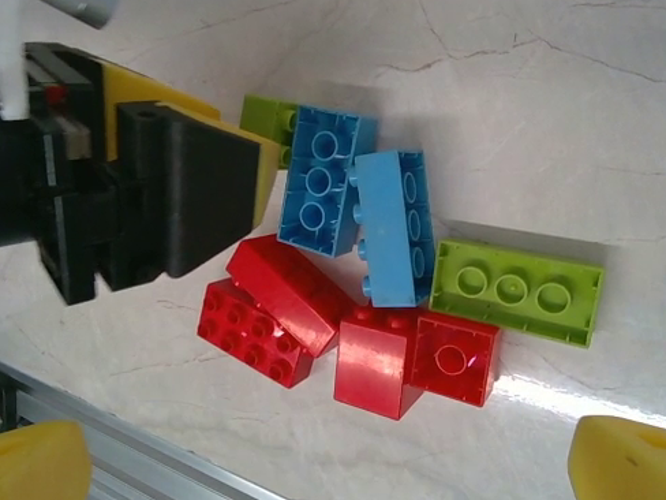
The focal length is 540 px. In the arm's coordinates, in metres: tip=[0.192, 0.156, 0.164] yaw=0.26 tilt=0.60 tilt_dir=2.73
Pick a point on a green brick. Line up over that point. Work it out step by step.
Green brick: pixel (538, 295)
Spot straight below the gripper: (492, 295)
Offset right in the picture ≈ 0.018 m
Offset up in the picture ≈ 0.001 m
Picture right, in the arm's axes = (cos(yaw), sin(yaw)) = (cos(0.26), sin(0.26)) = (0.966, 0.257)
Picture up, in the arm's axes = (-sin(yaw), cos(yaw)) = (-0.257, 0.966)
Move = offset right * picture right + offset up * picture up = 0.018 * (0.966, 0.257) + 0.001 * (-0.257, 0.966) = (0.017, 0.006) m
Goal = tip + move = (0.192, 0.156) + (0.017, 0.006) = (0.209, 0.162) m
Distance to move = sqrt(0.017^2 + 0.006^2) = 0.018 m
Already lined up (within 0.02 m)? 0.018 < 0.02, so yes
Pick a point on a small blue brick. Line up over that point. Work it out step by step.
Small blue brick: pixel (317, 224)
Spot straight below the gripper: (492, 295)
Offset right in the picture ≈ -0.075 m
Offset up in the picture ≈ 0.028 m
Picture right, in the arm's axes = (cos(yaw), sin(yaw)) = (cos(0.26), sin(0.26)) = (0.966, 0.257)
Picture up, in the arm's axes = (-sin(yaw), cos(yaw)) = (-0.257, 0.966)
Move = offset right * picture right + offset up * picture up = -0.075 * (0.966, 0.257) + 0.028 * (-0.257, 0.966) = (-0.080, 0.008) m
Goal = tip + move = (0.192, 0.156) + (-0.080, 0.008) = (0.112, 0.164) m
Distance to move = sqrt((-0.080)^2 + 0.008^2) = 0.080 m
Already lined up (within 0.02 m)? 0.080 >= 0.02, so no
